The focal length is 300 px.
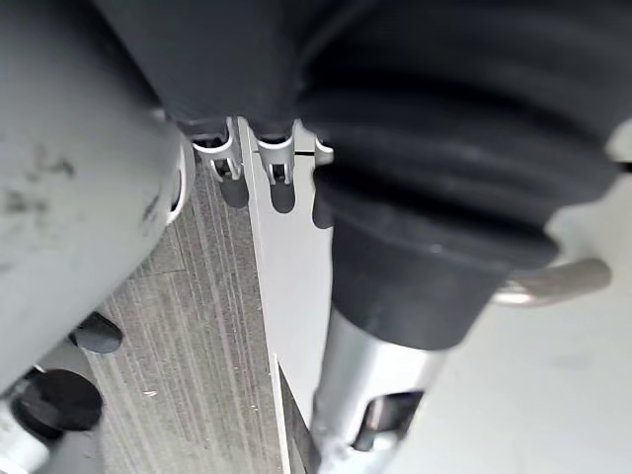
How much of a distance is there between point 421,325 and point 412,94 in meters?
0.043

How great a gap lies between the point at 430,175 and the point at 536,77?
2.0 cm

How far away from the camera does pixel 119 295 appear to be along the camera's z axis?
627 mm

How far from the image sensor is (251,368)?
0.819 m

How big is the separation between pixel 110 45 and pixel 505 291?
4.75 inches

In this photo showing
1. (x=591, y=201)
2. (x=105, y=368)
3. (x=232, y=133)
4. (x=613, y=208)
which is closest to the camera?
(x=591, y=201)

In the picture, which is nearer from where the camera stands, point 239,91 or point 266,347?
point 239,91

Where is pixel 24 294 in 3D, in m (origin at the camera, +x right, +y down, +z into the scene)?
(-0.062, 0.010, 0.061)

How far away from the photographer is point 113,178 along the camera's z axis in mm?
72

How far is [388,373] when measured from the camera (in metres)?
0.064

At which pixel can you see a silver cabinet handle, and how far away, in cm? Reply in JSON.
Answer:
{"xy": [553, 280], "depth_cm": 8.5}

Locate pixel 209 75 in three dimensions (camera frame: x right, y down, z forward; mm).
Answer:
(-28, -41, 72)

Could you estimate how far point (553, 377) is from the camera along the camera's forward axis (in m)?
0.099

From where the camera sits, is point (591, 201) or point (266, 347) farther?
point (266, 347)

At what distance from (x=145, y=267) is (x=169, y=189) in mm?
625

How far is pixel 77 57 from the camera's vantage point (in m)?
0.062

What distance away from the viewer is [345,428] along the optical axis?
7.0cm

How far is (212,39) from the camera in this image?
0.202ft
